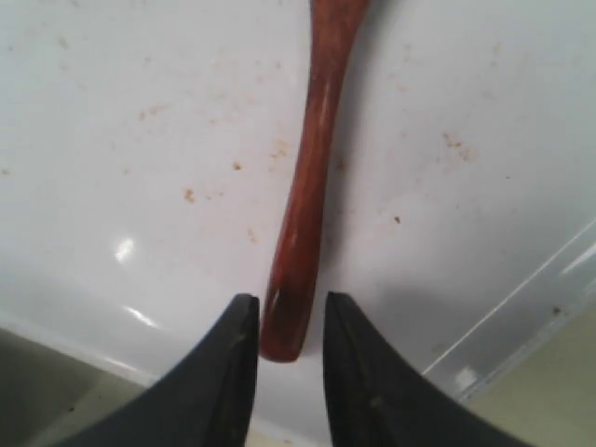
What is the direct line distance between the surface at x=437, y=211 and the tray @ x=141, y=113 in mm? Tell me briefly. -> Around 90 mm, point to point.
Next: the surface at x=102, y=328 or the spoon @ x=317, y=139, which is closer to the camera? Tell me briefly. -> The spoon @ x=317, y=139 is nearer the lens.
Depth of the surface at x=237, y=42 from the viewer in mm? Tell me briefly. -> Roughly 112 mm from the viewpoint.
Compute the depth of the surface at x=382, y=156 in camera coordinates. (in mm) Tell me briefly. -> Roughly 131 mm from the viewpoint.
